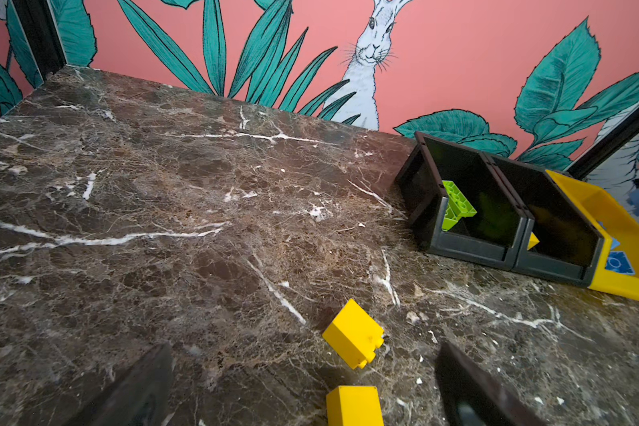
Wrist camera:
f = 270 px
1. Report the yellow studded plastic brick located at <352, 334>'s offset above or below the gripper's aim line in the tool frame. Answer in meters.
down: 0.111 m
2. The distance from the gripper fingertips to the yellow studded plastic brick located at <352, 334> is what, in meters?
~0.156 m
